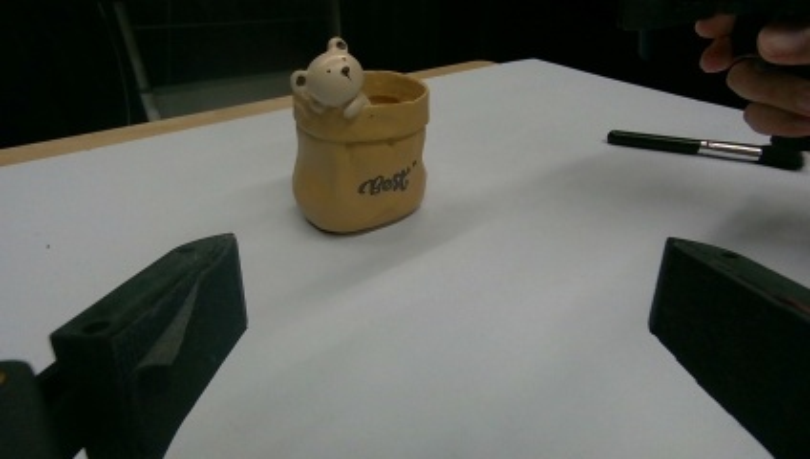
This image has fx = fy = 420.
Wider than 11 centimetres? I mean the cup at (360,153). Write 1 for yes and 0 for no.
0
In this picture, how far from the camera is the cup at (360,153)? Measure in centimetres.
It's about 22.1 centimetres away.
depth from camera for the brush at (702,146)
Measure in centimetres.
Depth: 35.6 centimetres.
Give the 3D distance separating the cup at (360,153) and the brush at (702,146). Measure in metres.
Just about 0.313 metres.
